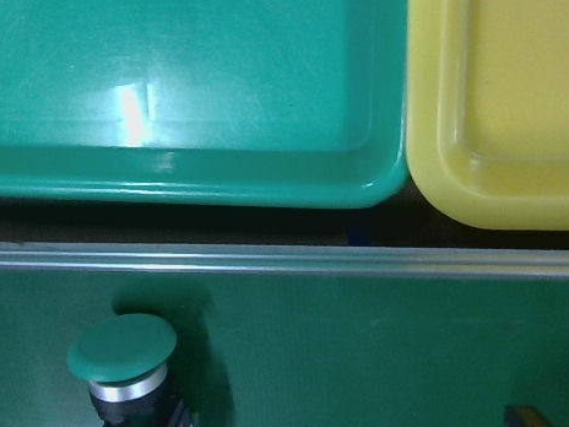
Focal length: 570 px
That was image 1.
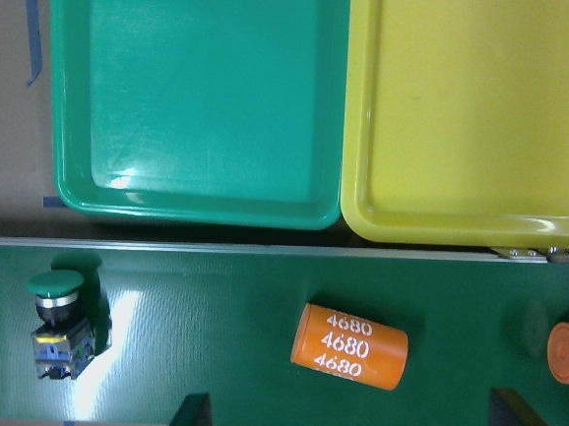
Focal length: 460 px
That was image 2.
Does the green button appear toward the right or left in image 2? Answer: left
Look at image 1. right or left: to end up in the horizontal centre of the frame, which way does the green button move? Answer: right
